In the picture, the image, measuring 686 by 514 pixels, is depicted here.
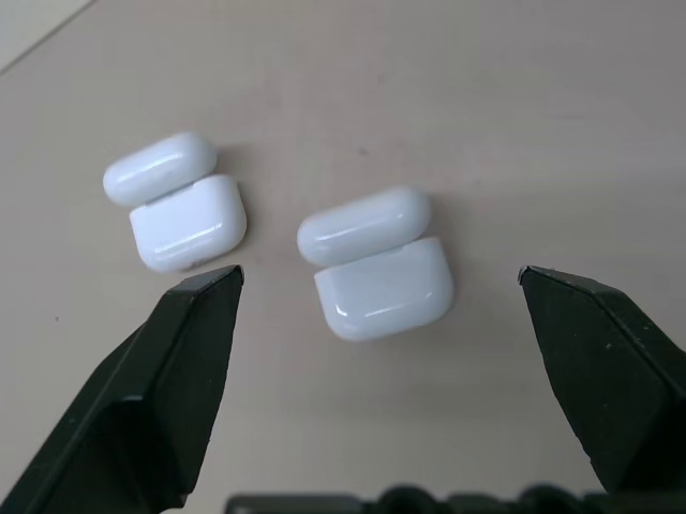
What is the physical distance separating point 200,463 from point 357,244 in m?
0.092

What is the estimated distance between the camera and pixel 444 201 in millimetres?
161

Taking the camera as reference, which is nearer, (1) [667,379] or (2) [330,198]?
(1) [667,379]

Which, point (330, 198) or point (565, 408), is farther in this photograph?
point (330, 198)

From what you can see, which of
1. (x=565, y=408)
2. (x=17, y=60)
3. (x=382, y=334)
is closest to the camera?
(x=565, y=408)

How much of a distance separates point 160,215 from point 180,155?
26 millimetres

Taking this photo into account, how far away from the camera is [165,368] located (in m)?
0.062

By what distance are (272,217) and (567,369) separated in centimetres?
12.7

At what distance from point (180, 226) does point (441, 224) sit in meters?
0.101

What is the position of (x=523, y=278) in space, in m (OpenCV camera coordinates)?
(0.044, 0.005, 0.103)

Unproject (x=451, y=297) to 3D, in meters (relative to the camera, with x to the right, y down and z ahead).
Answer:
(0.038, 0.014, 0.149)

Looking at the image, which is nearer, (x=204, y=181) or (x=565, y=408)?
(x=565, y=408)

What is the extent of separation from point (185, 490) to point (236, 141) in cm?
15.1

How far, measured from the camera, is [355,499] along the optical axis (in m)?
0.056

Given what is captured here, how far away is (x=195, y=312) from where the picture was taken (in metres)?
0.072

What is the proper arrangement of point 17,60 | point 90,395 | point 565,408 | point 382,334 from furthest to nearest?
point 17,60 → point 382,334 → point 565,408 → point 90,395

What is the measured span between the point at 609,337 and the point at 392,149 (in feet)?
0.383

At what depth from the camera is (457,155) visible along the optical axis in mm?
163

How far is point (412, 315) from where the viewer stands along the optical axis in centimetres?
14.7

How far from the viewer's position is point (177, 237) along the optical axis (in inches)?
6.53

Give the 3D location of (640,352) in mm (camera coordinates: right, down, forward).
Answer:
(46, 15, 64)

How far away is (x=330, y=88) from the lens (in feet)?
0.587

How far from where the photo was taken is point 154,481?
6.5cm
